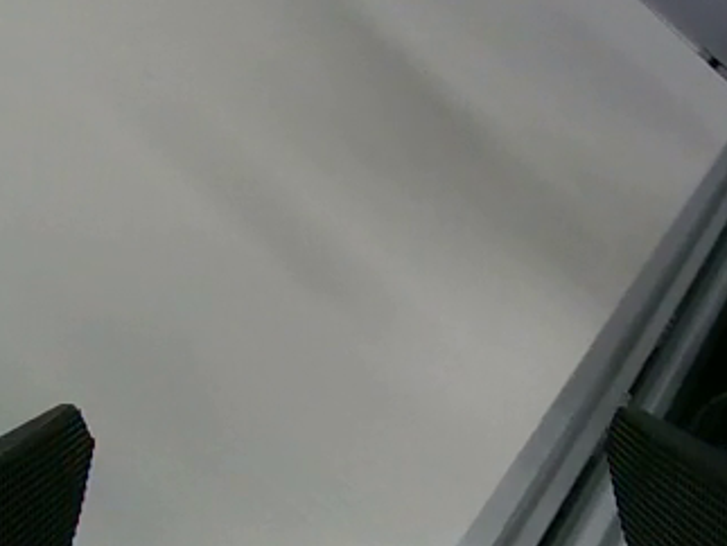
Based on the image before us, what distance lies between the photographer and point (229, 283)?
1.257 ft

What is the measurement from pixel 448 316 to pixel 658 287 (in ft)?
0.505

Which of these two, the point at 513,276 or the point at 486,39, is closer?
the point at 513,276

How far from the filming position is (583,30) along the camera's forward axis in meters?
0.610

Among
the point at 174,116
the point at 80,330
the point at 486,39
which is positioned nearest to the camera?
the point at 80,330

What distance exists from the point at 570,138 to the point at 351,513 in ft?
0.958

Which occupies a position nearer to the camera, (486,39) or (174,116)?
(174,116)

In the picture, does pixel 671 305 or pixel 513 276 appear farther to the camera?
pixel 671 305

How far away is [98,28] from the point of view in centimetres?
42.3

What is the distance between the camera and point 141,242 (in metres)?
0.374

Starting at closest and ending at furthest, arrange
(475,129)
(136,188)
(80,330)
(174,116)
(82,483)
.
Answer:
(82,483), (80,330), (136,188), (174,116), (475,129)

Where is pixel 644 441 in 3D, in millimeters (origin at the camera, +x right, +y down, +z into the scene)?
(44, 26, 137)

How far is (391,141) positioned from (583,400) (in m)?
0.168

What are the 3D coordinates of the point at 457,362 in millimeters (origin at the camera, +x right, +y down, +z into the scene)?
(44, 42, 416)

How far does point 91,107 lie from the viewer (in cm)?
39.9

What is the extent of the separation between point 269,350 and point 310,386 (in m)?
0.023

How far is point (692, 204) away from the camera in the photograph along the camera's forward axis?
566 mm

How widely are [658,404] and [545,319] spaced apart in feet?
0.243

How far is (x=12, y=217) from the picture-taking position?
354 millimetres

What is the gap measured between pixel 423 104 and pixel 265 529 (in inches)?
10.37

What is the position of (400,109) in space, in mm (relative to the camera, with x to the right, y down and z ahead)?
(20, -89, 488)

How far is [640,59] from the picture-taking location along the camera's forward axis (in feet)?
2.047

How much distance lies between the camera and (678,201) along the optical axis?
560mm
